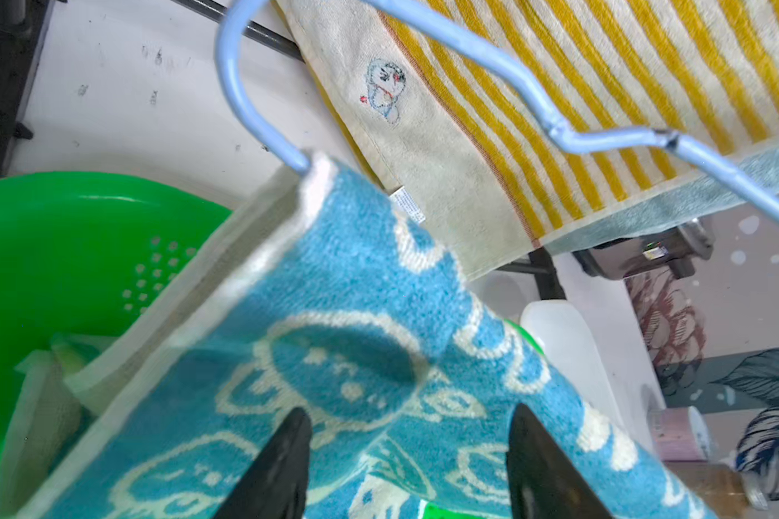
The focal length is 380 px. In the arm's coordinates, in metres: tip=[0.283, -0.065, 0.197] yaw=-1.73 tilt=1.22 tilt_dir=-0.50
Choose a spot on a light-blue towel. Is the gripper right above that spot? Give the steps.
Light-blue towel: pixel (326, 314)
Where the gripper would land: (335, 434)
Error right in the picture: about -0.027 m
Error up in the picture: about 0.020 m
Picture right, in the arm's axes = (cos(yaw), sin(yaw)) = (cos(-1.73), sin(-1.73)) = (-0.159, -0.987)
Picture up, in the arm's axes = (-sin(yaw), cos(yaw)) = (0.987, -0.159)
Move = error right * picture right + error up * picture up = -0.027 * (-0.159, -0.987) + 0.020 * (0.987, -0.159) = (0.024, 0.023) m
New position = tip + move = (0.283, -0.065) + (0.024, 0.023) = (0.307, -0.042) m
Length of the move = sqrt(0.024^2 + 0.023^2) = 0.033 m
Lined up (within 0.02 m)? 0.033 >= 0.02, so no
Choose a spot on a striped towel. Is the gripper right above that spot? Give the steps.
Striped towel: pixel (735, 11)
Where the gripper would land: (335, 434)
Error right in the picture: about 0.122 m
Error up in the picture: about 0.173 m
Picture right, in the arm's axes = (cos(yaw), sin(yaw)) = (cos(-1.73), sin(-1.73)) = (-0.159, -0.987)
Picture up, in the arm's axes = (-sin(yaw), cos(yaw)) = (0.987, -0.159)
Move = error right * picture right + error up * picture up = 0.122 * (-0.159, -0.987) + 0.173 * (0.987, -0.159) = (0.151, -0.148) m
New position = tip + move = (0.283, -0.065) + (0.151, -0.148) = (0.434, -0.213) m
Length of the move = sqrt(0.151^2 + (-0.148)^2) = 0.211 m
Lined up (within 0.02 m)? 0.211 >= 0.02, so no
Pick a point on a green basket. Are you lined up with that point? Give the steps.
Green basket: pixel (28, 258)
Where the gripper would land: (335, 434)
Error right in the picture: about -0.094 m
Error up in the picture: about 0.054 m
Picture right, in the arm's axes = (cos(yaw), sin(yaw)) = (cos(-1.73), sin(-1.73)) = (-0.159, -0.987)
Picture up, in the arm's axes = (-sin(yaw), cos(yaw)) = (0.987, -0.159)
Move = error right * picture right + error up * picture up = -0.094 * (-0.159, -0.987) + 0.054 * (0.987, -0.159) = (0.068, 0.084) m
New position = tip + move = (0.283, -0.065) + (0.068, 0.084) = (0.351, 0.019) m
Length of the move = sqrt(0.068^2 + 0.084^2) = 0.108 m
Lined up (within 0.02 m)? 0.108 >= 0.02, so no
